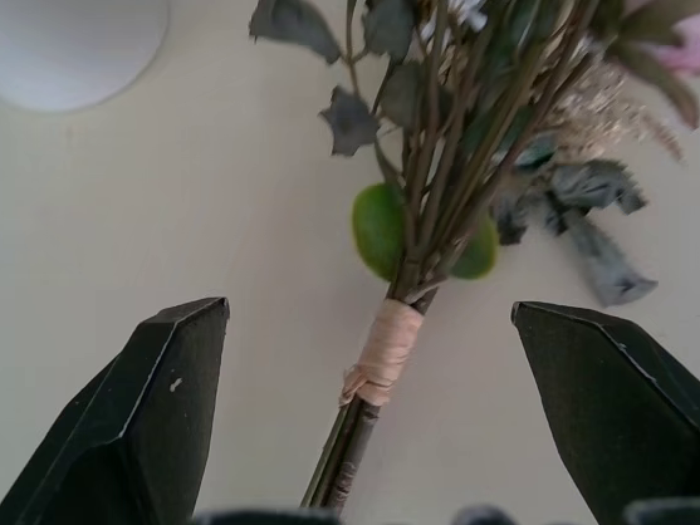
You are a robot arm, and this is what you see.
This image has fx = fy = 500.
deeper object, the spot at pixel x=388, y=84 vs the spot at pixel x=631, y=416 ... the spot at pixel x=388, y=84
deeper object, the spot at pixel x=695, y=441 vs the spot at pixel x=385, y=194 ... the spot at pixel x=385, y=194
deeper object, the spot at pixel x=297, y=323 vs the tan wrap at x=383, y=351 ... the spot at pixel x=297, y=323
